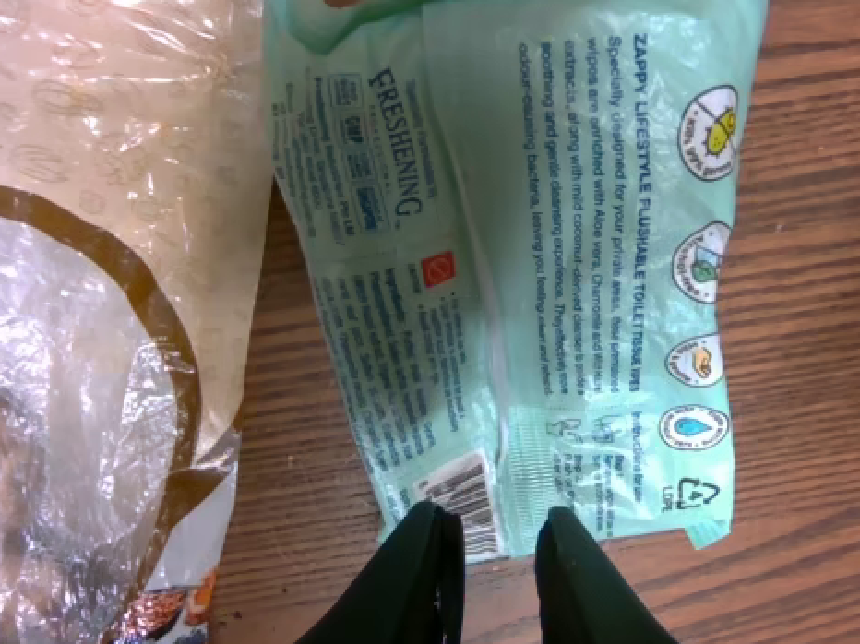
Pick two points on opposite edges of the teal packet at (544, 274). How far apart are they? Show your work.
Real size ≈ 6.2 cm
Edge pixels: (312, 274), (718, 274)
Size in pixels = 718 − 312 = 406 px
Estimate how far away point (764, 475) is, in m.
0.149
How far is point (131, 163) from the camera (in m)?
0.093
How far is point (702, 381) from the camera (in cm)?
10.5
